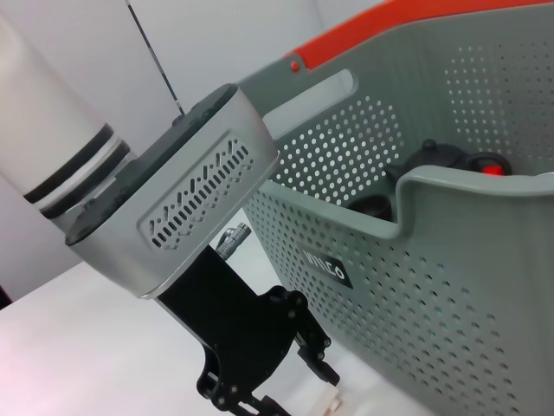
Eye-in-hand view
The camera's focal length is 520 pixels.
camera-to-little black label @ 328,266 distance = 33 cm
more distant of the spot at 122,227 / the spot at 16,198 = the spot at 16,198
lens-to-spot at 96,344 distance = 55 cm
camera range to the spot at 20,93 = 22 cm
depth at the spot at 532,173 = 49 cm
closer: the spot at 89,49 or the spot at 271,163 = the spot at 271,163
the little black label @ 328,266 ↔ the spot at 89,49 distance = 69 cm
